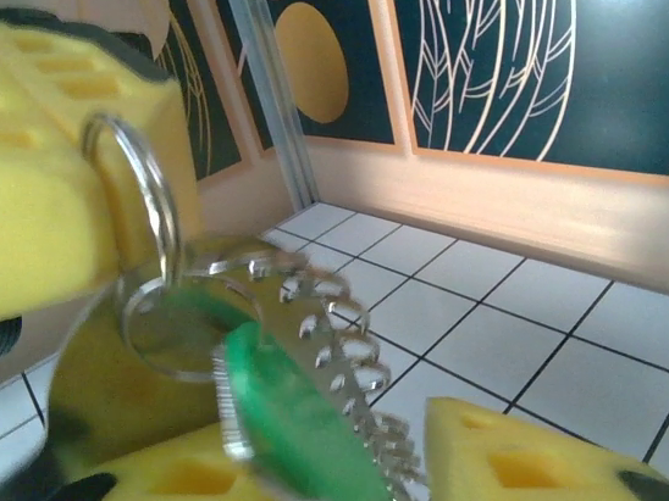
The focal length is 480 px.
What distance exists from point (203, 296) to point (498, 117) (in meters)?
0.539

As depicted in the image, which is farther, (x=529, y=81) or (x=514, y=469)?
(x=529, y=81)

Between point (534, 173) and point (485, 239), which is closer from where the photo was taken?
point (534, 173)

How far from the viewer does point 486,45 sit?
1.665 ft

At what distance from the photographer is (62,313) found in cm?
67.6

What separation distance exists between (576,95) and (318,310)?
486 millimetres

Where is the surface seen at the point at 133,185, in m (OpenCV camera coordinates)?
(-0.026, -0.008, 0.062)

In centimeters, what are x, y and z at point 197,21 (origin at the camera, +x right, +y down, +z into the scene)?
(-20.4, -34.1, 71.8)

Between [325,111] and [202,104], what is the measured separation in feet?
0.629

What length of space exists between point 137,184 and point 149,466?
39mm

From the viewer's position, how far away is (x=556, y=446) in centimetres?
6.9

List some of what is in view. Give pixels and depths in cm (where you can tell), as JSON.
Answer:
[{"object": "keyring", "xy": [153, 212]}, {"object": "green-headed key", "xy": [293, 432], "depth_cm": 6.3}]

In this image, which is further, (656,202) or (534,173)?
(534,173)

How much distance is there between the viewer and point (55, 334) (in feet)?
2.214

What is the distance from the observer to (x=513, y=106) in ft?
1.701

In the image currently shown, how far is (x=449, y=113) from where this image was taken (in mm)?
586

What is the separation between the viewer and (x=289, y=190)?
2.918 ft

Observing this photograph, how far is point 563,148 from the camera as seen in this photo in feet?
1.630
